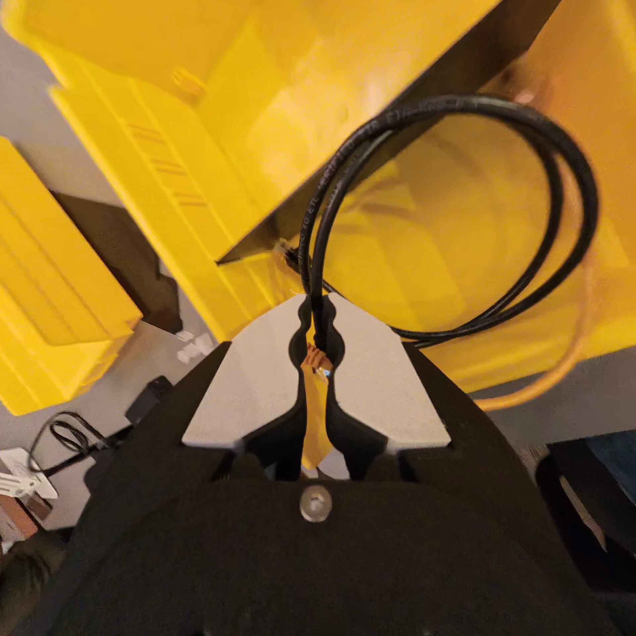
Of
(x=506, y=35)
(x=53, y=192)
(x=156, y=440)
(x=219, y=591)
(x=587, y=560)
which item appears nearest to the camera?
(x=219, y=591)

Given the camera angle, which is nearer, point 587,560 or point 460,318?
point 460,318

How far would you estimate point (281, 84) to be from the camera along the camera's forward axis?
18.7cm

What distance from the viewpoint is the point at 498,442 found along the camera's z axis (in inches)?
2.48

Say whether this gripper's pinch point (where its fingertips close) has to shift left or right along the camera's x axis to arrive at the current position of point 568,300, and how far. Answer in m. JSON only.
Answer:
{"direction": "right", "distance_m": 0.147}

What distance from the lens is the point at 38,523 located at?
91.5 cm

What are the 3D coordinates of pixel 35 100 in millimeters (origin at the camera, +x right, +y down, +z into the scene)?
(-305, -235, 288)

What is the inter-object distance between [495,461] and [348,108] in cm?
20.8

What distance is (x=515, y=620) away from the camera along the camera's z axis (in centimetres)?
3.7

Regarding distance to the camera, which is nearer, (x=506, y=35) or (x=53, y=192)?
(x=506, y=35)

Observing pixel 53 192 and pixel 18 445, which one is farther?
pixel 18 445

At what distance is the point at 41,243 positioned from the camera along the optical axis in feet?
0.95

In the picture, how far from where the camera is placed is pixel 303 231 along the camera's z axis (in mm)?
123

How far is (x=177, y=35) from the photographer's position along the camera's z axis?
0.17 m

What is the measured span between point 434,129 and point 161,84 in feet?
0.62

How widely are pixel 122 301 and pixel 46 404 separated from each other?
207 mm

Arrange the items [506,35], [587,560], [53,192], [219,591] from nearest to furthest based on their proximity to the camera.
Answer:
[219,591], [506,35], [587,560], [53,192]

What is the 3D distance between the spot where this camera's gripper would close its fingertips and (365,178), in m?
0.10

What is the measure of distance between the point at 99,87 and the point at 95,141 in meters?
0.04

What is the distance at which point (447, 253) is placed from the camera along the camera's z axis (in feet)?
0.60

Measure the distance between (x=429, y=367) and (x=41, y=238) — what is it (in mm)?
409

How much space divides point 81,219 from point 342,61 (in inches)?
13.63

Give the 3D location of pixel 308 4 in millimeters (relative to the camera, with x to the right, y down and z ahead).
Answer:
(-6, -195, 166)

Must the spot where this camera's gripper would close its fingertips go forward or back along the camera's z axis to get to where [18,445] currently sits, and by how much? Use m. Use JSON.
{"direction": "forward", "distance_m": 0.569}

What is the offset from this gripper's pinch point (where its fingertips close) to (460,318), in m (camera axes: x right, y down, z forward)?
(0.104, 0.011, 0.052)

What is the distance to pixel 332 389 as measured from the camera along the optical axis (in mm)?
76

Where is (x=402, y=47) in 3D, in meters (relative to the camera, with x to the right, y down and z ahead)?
(0.050, -0.159, 0.157)
